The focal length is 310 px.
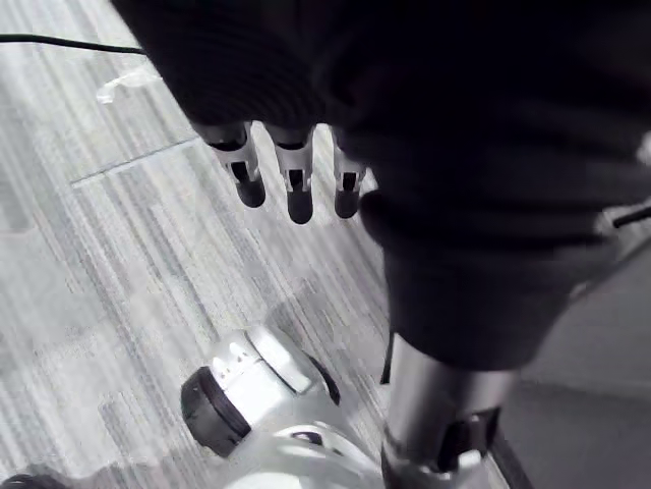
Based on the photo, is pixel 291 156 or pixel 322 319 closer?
pixel 291 156

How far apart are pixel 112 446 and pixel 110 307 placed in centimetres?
22.0

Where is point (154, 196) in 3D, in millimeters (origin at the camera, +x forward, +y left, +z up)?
(552, 321, 104)

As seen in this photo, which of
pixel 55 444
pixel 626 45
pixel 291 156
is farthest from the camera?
pixel 55 444

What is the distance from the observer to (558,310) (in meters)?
0.066

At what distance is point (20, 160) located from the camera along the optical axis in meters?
0.519

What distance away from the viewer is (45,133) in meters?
0.530

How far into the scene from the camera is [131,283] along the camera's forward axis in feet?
1.734

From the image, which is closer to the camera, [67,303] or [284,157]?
[284,157]

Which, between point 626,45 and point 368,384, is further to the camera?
point 368,384

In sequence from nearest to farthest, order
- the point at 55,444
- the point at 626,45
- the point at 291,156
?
1. the point at 626,45
2. the point at 291,156
3. the point at 55,444

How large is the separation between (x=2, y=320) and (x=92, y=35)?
52.1 centimetres

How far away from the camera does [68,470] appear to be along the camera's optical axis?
1.551ft

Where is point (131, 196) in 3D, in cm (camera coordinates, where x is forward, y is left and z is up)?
(54.6, 35.7, 10.3)

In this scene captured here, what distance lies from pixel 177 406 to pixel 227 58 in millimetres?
590

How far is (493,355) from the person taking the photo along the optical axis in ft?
0.229

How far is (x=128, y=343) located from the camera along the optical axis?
0.511 metres

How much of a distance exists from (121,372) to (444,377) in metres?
0.587

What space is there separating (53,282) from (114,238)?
11.3cm

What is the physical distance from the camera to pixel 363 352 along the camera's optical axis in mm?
578

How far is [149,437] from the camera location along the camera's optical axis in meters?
0.500

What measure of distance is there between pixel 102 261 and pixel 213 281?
184mm

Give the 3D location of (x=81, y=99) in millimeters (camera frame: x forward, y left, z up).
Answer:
(546, 448, 276)
